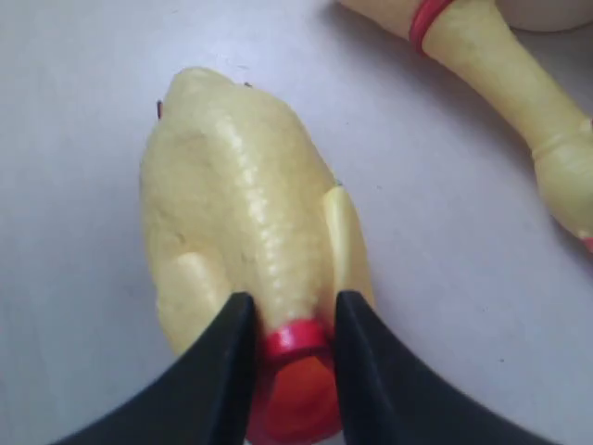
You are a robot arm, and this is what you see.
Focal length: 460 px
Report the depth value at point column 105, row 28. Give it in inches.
14.1 inches.

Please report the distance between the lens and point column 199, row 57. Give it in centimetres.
32.7 centimetres.

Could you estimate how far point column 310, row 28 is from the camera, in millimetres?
317 millimetres.

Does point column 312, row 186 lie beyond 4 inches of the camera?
Yes.

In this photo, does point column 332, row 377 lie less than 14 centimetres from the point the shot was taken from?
Yes.

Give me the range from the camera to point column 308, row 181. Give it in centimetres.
13.0 centimetres.

